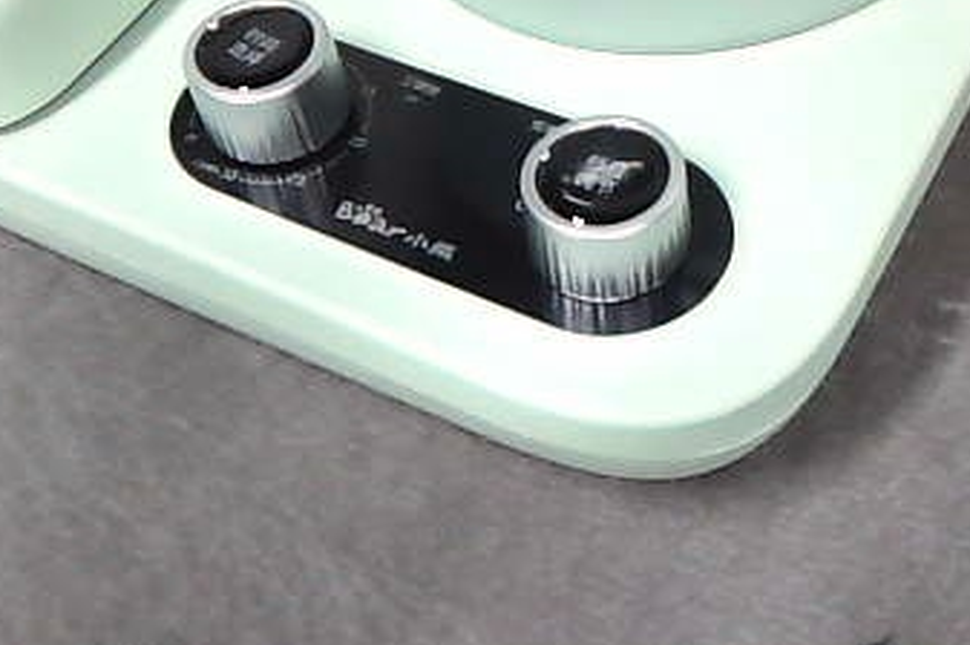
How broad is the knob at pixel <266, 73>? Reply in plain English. The true width of the knob at pixel <266, 73> is 3.2 cm.
